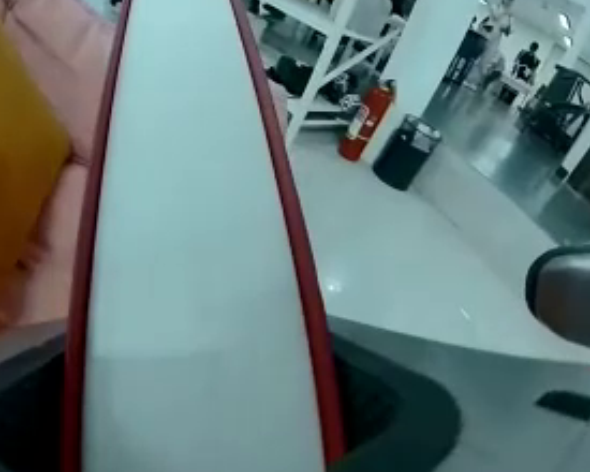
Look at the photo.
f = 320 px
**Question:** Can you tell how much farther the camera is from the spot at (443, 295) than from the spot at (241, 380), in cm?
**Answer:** 127.4 cm

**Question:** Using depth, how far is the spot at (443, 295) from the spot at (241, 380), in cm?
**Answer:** 142.5 cm

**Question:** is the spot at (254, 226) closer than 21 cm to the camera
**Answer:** Yes

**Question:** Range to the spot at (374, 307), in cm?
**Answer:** 114.5 cm

